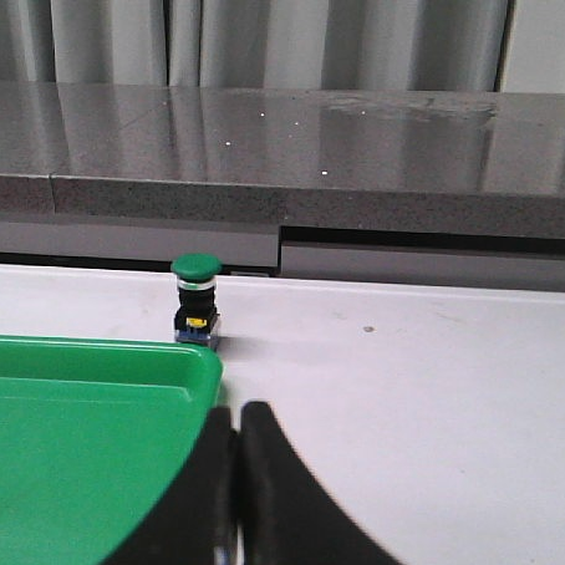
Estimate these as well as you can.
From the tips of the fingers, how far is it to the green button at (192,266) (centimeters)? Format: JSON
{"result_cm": 34.3}
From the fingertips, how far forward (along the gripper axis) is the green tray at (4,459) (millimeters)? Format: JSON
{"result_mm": 217}
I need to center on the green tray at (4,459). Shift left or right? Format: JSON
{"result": "left"}
